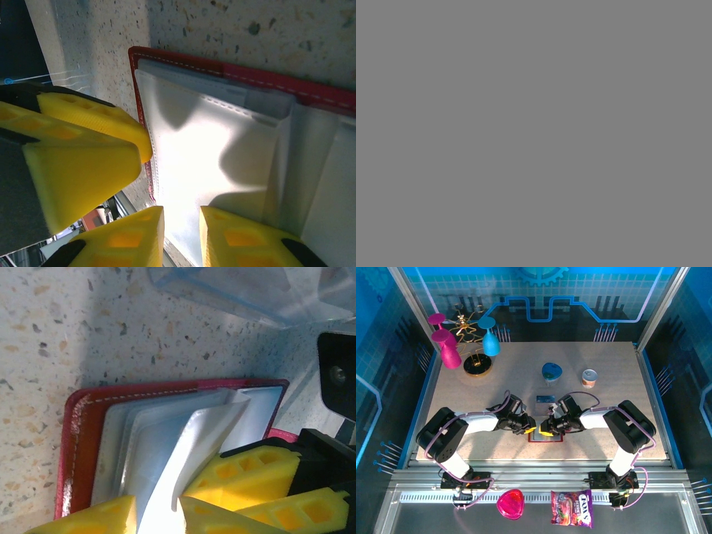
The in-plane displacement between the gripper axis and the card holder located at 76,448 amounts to 2.3 cm left and 3.0 cm up.
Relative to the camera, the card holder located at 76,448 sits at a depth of 7.4 cm.
